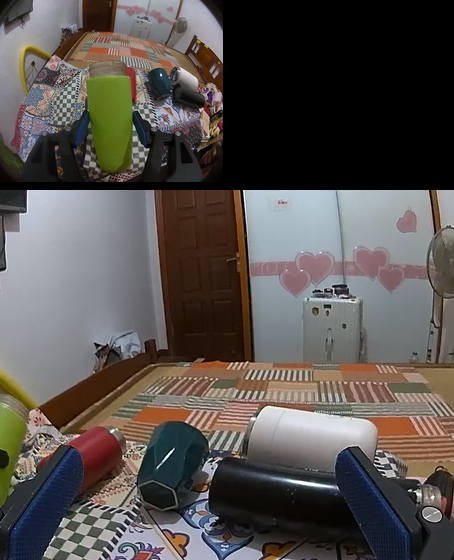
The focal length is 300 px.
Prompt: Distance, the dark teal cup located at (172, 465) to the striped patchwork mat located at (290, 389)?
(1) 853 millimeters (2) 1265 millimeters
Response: 1

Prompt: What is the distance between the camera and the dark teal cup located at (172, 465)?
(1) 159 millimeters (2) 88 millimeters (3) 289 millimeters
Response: 3

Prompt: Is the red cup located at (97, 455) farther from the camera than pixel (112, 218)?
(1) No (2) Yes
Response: 1

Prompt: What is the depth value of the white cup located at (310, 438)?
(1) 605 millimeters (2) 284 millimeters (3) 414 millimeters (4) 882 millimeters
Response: 2

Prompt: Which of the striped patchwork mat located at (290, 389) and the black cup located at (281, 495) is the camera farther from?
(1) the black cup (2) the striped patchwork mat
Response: 2

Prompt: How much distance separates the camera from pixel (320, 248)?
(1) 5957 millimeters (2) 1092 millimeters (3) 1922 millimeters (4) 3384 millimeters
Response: 3

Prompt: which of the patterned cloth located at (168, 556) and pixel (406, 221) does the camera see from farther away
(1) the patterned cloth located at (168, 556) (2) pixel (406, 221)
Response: 2

